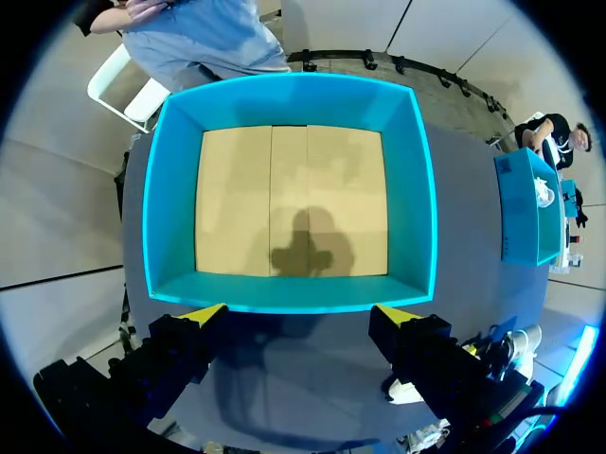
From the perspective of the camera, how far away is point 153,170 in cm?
21.1

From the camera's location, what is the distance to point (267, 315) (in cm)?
34.4

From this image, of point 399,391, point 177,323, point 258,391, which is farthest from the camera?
point 258,391

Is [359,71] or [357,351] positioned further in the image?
[359,71]

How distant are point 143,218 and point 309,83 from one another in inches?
11.40

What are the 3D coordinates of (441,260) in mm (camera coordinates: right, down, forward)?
(299, 61, 347)

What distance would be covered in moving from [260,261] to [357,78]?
327 millimetres

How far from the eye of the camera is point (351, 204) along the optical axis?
34.1 cm

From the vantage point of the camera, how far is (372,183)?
34.1 centimetres

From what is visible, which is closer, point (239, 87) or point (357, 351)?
point (239, 87)

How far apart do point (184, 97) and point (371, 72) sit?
1.594m

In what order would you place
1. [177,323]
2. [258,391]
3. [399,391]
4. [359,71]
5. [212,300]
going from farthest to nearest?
[359,71]
[258,391]
[399,391]
[212,300]
[177,323]

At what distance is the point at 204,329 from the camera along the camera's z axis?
7.2 centimetres

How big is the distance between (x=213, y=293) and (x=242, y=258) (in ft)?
0.366

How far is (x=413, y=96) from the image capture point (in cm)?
20.5

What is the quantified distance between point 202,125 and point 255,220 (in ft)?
0.719

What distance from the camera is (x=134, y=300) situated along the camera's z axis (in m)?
0.341

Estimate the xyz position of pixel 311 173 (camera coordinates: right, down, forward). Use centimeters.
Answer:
(1.9, -10.2, 34.0)

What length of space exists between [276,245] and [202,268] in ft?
0.496

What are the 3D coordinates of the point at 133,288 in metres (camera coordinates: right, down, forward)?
(-0.401, 0.135, 0.341)

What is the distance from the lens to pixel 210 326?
3.09 inches

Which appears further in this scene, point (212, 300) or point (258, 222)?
point (258, 222)

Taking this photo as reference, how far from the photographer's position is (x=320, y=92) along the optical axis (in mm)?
240
